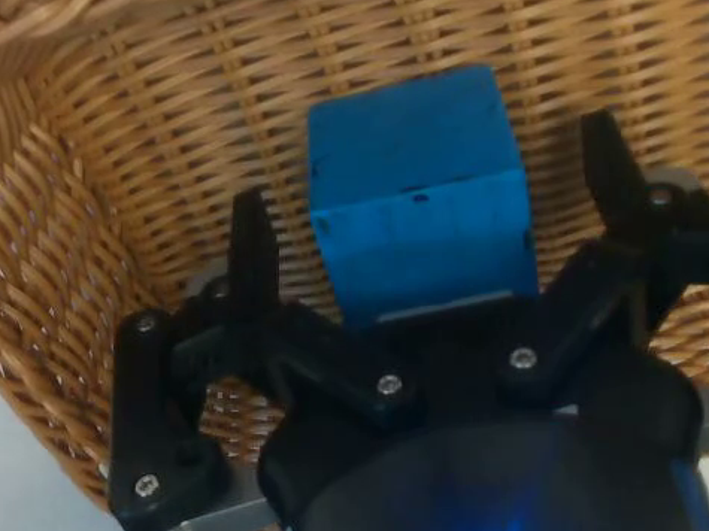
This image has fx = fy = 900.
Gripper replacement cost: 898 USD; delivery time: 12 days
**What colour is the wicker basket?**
The wicker basket is a golden tan-brown.

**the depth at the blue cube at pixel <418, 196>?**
about 20.2cm

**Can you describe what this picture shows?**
A black robotic gripper is positioned over a blue cube inside a woven wicker basket.

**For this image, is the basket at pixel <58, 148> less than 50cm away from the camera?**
yes

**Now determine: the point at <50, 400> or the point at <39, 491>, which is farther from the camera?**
the point at <39, 491>

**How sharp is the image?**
Slightly soft and blurry

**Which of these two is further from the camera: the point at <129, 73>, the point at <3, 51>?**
the point at <129, 73>

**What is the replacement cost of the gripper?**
The gripper's replacement cost is 898 USD.

